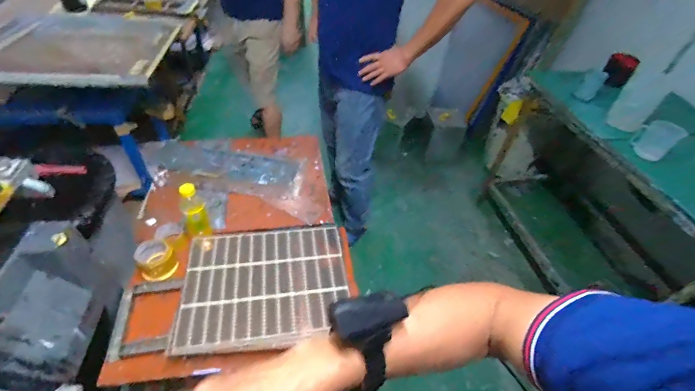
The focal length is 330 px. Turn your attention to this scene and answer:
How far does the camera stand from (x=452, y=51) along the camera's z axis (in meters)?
1.577

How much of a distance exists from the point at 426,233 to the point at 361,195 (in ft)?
2.211

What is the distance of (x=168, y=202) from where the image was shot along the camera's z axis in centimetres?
123.9

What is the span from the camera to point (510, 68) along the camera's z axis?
2202 millimetres

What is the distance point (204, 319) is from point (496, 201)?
1756 millimetres

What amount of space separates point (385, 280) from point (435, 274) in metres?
0.456

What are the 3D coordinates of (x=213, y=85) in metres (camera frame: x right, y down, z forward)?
(-1.026, -0.842, 2.537)

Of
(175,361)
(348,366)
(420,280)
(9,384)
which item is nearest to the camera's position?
(348,366)

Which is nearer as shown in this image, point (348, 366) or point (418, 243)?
point (348, 366)

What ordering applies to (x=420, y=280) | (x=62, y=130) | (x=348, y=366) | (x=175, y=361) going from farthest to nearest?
1. (x=420, y=280)
2. (x=62, y=130)
3. (x=175, y=361)
4. (x=348, y=366)

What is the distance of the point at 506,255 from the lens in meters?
2.038

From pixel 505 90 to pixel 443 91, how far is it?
1.839ft

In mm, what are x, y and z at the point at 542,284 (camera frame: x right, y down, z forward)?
(1133, 519, 1934)

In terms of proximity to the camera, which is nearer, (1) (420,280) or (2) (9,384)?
(2) (9,384)

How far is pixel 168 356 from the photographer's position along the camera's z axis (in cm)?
81.3

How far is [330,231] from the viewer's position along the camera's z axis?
1.085 metres

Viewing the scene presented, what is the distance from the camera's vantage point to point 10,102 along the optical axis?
156.4cm

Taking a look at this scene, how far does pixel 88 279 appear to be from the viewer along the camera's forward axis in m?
0.804

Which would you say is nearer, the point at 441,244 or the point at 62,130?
the point at 62,130

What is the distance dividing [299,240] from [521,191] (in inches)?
62.85

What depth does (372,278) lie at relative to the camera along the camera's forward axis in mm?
2065

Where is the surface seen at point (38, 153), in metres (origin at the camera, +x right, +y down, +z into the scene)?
(-1.558, -0.209, 1.674)

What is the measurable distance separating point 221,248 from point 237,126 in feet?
5.661
